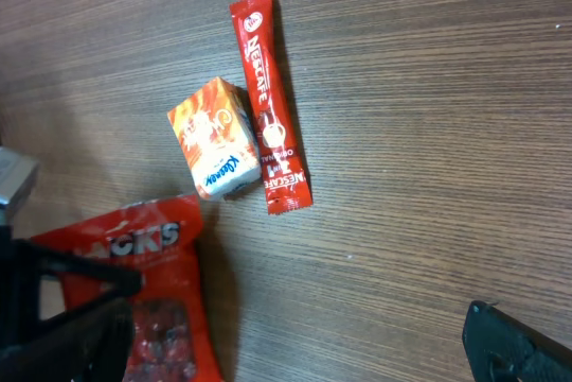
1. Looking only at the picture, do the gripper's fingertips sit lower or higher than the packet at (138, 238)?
lower
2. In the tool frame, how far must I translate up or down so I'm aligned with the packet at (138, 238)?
down 6.4cm
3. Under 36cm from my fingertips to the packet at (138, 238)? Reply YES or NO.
YES
